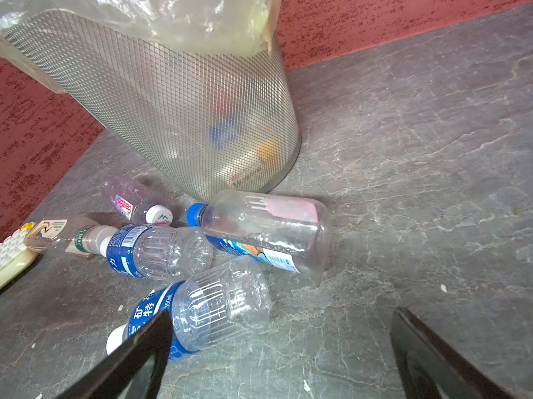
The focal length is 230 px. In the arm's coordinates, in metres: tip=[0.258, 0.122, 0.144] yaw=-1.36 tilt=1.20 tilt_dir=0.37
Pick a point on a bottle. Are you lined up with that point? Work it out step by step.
Bottle: at (274, 227)
Where the gripper would land if lowered vertically: (334, 359)
Error right in the picture: about -0.029 m
Error up in the picture: about 0.092 m
Picture right, in the arm's axes = (cos(yaw), sin(yaw)) = (cos(-1.36), sin(-1.36)) = (0.209, -0.978)
Picture up, in the arm's axes = (-sin(yaw), cos(yaw)) = (0.978, 0.209)
Move = error right * picture right + error up * picture up = -0.029 * (0.209, -0.978) + 0.092 * (0.978, 0.209) = (0.084, 0.048) m
New position = tip + move = (0.258, 0.122) + (0.084, 0.048) = (0.342, 0.170) m
Length of the move = sqrt(0.084^2 + 0.048^2) = 0.097 m
Lined up (within 0.02 m)? 0.097 >= 0.02, so no
